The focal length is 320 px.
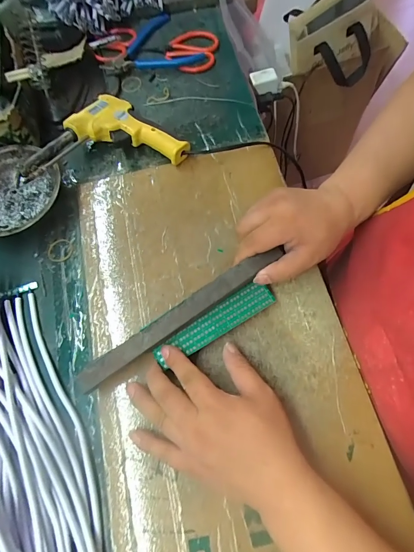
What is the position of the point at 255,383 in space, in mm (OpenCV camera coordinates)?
(44, 96, 290)

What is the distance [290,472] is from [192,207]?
288 mm

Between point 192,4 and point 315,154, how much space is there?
2.453 feet

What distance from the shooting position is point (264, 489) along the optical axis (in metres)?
0.24

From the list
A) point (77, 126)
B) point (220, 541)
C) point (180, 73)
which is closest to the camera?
point (220, 541)

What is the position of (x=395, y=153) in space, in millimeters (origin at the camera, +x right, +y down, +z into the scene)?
(191, -124, 328)

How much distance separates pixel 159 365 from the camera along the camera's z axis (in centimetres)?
31.9

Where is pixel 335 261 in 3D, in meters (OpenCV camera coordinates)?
(0.148, -0.017, 0.373)

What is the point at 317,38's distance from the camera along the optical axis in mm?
790

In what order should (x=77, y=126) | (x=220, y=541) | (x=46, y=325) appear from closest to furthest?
1. (x=220, y=541)
2. (x=46, y=325)
3. (x=77, y=126)

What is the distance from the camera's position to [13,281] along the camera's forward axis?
38.3cm

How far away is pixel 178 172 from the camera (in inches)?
16.54

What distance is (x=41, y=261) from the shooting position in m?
0.40

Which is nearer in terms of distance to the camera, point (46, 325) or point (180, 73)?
point (46, 325)

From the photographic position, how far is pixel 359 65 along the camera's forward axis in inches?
32.59

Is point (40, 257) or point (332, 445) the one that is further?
point (40, 257)

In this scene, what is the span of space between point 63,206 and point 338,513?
1.396 feet

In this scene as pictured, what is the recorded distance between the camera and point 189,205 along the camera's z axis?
1.309 feet

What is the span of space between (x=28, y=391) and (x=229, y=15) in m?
0.62

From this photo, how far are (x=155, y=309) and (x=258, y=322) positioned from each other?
0.375 feet

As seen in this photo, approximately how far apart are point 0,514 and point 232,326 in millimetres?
259

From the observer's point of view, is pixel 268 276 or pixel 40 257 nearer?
pixel 268 276

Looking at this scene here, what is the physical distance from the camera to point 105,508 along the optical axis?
0.30 m
